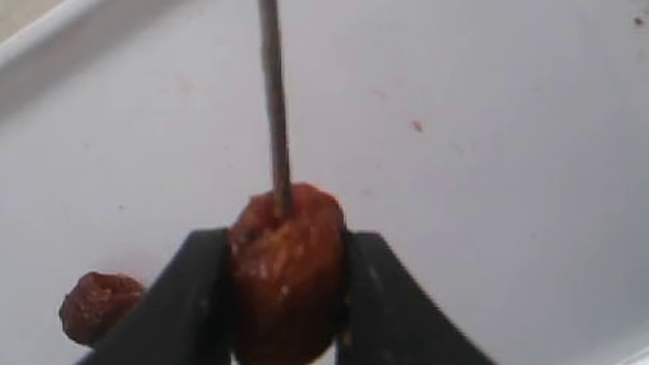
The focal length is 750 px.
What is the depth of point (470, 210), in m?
0.23
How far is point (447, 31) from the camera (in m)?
0.23
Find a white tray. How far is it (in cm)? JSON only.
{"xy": [503, 105], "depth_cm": 22.7}
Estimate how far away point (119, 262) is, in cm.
25.0
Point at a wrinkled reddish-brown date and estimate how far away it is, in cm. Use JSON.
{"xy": [288, 263], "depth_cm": 10.6}
